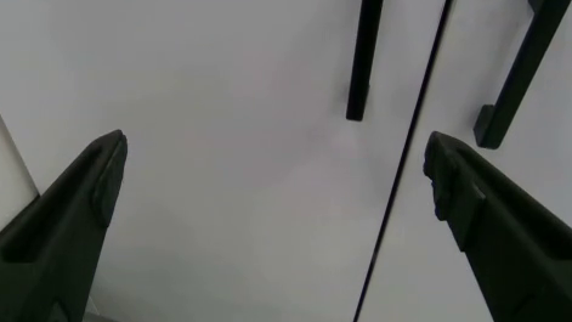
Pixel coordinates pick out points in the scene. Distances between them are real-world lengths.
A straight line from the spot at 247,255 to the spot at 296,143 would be 7 in long.
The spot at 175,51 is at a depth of 11 in.
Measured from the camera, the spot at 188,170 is 14 in away.
